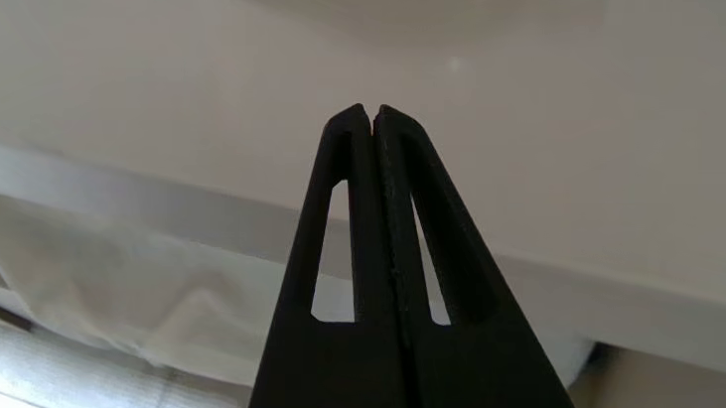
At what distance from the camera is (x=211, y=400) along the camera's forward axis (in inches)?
41.90

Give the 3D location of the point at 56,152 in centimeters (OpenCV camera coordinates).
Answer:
(-10.5, -1.8, 21.2)

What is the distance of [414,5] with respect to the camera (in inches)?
8.82

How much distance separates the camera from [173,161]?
8.10 inches

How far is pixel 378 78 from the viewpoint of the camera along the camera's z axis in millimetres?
212

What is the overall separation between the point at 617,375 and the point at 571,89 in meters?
0.44

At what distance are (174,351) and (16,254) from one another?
202mm

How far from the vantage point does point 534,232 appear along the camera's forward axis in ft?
0.61

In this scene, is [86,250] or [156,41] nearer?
[156,41]

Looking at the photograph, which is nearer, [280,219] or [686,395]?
[280,219]

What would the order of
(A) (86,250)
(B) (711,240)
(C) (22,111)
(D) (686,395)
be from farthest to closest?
(A) (86,250), (D) (686,395), (C) (22,111), (B) (711,240)

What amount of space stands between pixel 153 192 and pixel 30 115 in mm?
55

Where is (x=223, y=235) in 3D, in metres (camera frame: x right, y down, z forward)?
(-0.050, 0.011, 0.230)

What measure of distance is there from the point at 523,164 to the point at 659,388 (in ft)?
1.15

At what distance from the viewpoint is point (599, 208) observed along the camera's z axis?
187 mm

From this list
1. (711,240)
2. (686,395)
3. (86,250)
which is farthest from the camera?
(86,250)

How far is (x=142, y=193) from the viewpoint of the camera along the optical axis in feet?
0.71

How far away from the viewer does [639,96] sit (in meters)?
0.20

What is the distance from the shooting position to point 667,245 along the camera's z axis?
181mm

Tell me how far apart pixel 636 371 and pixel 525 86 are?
1.287 feet

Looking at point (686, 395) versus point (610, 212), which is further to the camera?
point (686, 395)

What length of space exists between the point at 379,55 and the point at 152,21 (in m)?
0.09

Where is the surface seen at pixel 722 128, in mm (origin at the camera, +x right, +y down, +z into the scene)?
(105, -22, 194)
